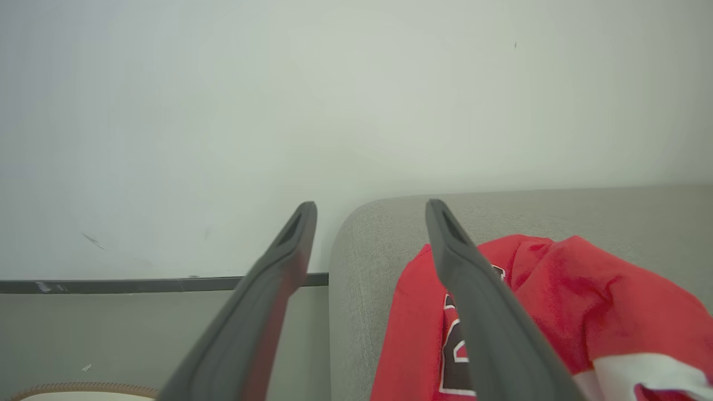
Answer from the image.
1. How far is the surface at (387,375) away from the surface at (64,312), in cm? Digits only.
86.1
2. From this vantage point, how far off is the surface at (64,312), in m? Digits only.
0.614
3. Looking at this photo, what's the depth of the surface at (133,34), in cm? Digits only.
38.5
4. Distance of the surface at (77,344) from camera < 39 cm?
no
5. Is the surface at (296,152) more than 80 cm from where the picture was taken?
no
